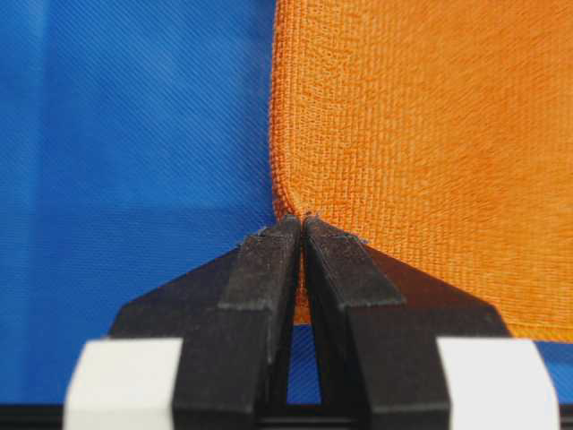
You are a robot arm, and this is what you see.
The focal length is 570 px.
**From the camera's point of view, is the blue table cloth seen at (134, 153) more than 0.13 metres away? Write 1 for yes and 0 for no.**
1

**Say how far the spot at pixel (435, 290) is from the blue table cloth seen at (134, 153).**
~0.124 metres

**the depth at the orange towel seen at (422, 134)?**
~0.175 metres

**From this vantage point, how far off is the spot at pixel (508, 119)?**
~0.175 metres

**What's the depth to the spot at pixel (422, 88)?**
~0.177 metres

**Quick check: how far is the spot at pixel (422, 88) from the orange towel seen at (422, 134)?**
~0.015 metres

